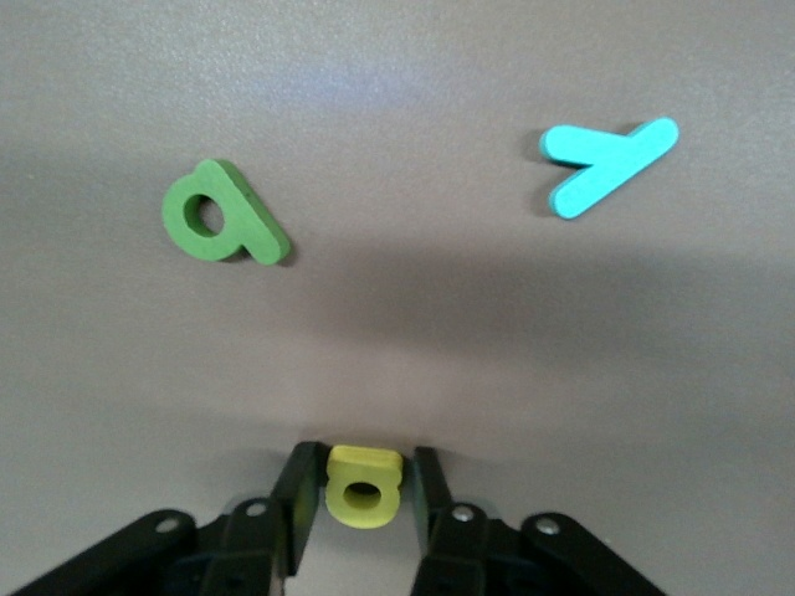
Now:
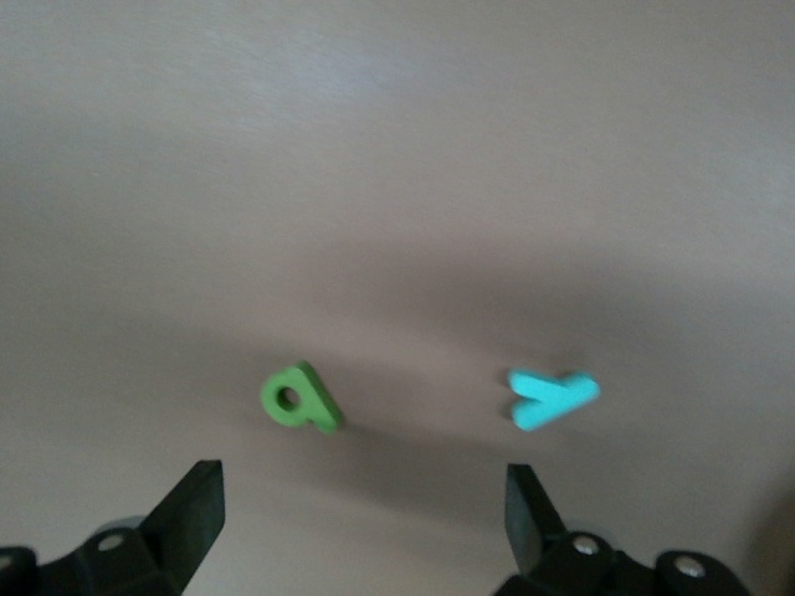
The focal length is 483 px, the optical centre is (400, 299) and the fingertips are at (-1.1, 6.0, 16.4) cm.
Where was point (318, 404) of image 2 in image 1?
[252, 219]
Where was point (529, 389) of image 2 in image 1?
[572, 149]
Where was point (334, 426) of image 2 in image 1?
[280, 252]
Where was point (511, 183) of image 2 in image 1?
out of view
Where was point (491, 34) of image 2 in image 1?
out of view
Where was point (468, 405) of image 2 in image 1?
[482, 198]
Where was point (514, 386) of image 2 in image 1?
[548, 150]
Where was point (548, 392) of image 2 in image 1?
[602, 150]
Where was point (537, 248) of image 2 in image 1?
out of view
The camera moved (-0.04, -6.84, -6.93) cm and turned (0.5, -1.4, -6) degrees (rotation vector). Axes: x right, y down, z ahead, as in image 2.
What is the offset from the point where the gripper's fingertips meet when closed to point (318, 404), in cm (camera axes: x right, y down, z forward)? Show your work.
In image 1: (252, 219)
Lens distortion: small
With the camera's turn undone = (252, 219) rotated by (-0.5, 1.4, 6) degrees = (274, 210)
Shift in y = 210 - 404 = -194 px
Pixels from centre = 210 - 299 = -89 px
Depth = (focal length * move down - pixels from centre * move ahead) / shift = (483 * (-6.84) - (-89) * (-6.93)) / (-194) = (-3303.72 - 616.77) / (-194) = -3920.49 / (-194) = 20.2 cm
Right of the camera = (x - centre x) * depth / focal length = (318 - 400) * 20.2 / 483 = -3.4 cm
Down from the camera = (y - centre y) * depth / focal length = (404 - 299) * 20.2 / 483 = 4.4 cm
Offset = (right, down, depth) - fingertips = (-3.4, 4.4, 20.2) - (-1.1, 6.0, 16.4) = (-2.3, -1.6, 3.8) cm
Would the fingertips close on that exact spot? no
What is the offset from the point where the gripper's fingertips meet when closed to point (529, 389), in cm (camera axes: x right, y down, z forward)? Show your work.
In image 1: (572, 149)
Lens distortion: small
With the camera's turn undone = (572, 149) rotated by (-0.5, 1.4, 6) degrees = (600, 172)
Shift in y = 172 - 389 = -217 px
Pixels from centre = 172 - 299 = -127 px
Depth = (focal length * move down - pixels from centre * move ahead) / shift = (483 * (-6.84) - (-127) * (-6.93)) / (-217) = (-3303.72 - 880.11) / (-217) = -4183.83 / (-217) = 19.3 cm
Right of the camera = (x - centre x) * depth / focal length = (529 - 400) * 19.3 / 483 = 5.2 cm
Down from the camera = (y - centre y) * depth / focal length = (389 - 299) * 19.3 / 483 = 3.6 cm
Offset = (right, down, depth) - fingertips = (5.2, 3.6, 19.3) - (-1.1, 6.0, 16.4) = (6.3, -2.4, 2.9) cm
Would the fingertips close on that exact spot? no
